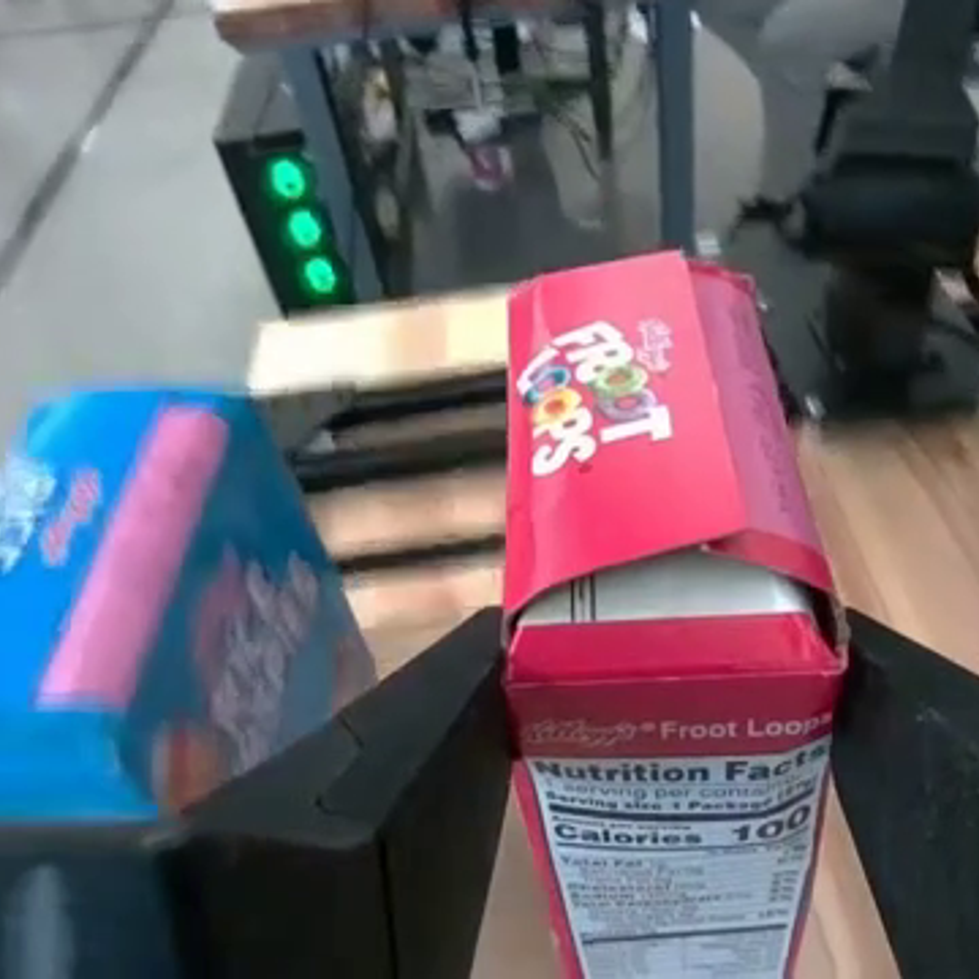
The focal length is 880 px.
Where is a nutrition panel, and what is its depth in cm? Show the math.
Location: (670, 830)
Edge pixels: (555, 875), (812, 858)
Span in the image = sqrt((812 - 555)**2 + (875 - 858)**2) = 258 px
True span ~ 3.5 cm
Depth = focal length * true span / span in the image = 880 * 3.5 / 258 = 11.9 cm
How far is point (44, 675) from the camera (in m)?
0.11
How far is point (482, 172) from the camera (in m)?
2.06
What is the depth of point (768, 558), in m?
0.09
